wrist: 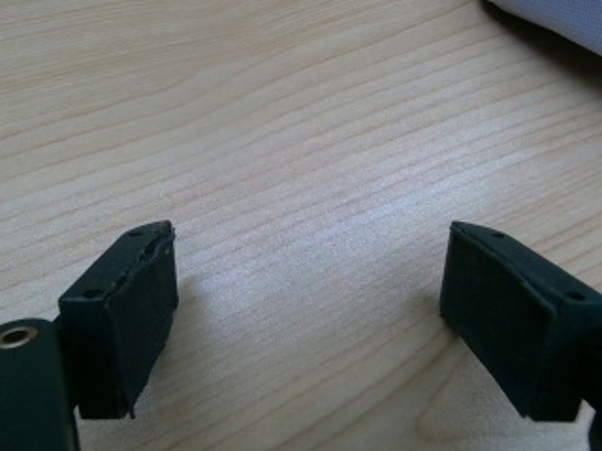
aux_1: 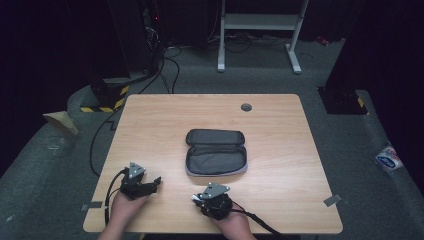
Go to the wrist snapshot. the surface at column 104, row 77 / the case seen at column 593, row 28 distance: 170 millimeters.
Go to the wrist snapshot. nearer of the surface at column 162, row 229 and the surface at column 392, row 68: The surface at column 162, row 229.
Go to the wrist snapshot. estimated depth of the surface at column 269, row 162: 131 millimeters.
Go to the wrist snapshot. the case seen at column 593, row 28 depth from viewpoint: 144 millimeters.
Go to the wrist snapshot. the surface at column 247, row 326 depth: 105 millimeters.
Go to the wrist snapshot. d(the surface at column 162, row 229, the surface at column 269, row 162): 53 millimeters.
